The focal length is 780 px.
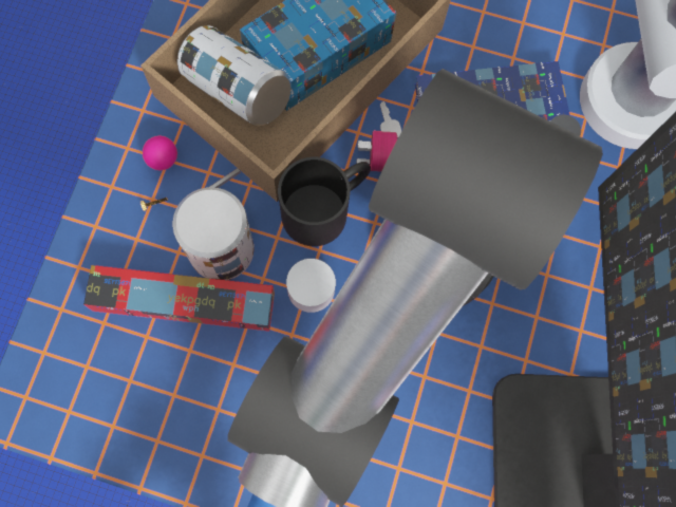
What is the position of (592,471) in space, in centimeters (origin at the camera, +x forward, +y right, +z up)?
(79.5, 25.5, -21.9)

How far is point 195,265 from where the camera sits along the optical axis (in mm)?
830

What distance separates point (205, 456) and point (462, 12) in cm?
61.0

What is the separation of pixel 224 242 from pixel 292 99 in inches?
8.84

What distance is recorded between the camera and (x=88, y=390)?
840mm

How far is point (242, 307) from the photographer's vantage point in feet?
2.723

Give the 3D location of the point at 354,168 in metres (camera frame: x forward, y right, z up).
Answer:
(0.838, 0.017, 0.091)

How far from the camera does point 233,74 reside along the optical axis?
82.6cm

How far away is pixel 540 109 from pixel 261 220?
35.0 cm

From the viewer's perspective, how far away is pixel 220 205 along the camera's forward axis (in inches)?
30.87

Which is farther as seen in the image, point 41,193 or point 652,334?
point 41,193

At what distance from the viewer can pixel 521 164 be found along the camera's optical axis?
454 millimetres

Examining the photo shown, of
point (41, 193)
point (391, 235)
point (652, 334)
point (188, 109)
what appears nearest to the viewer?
point (391, 235)

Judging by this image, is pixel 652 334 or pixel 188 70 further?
pixel 188 70

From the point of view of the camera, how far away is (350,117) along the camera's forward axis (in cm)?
90.6

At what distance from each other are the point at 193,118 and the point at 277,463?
16.59 inches

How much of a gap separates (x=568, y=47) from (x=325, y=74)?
304 millimetres

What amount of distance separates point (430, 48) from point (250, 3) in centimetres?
22.6

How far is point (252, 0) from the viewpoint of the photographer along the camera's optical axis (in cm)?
95.4

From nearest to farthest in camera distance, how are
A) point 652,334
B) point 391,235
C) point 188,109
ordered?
point 391,235, point 652,334, point 188,109

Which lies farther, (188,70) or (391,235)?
(188,70)

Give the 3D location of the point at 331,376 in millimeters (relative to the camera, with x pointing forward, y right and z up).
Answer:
(582, -5, -91)

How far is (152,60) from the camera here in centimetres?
86.3
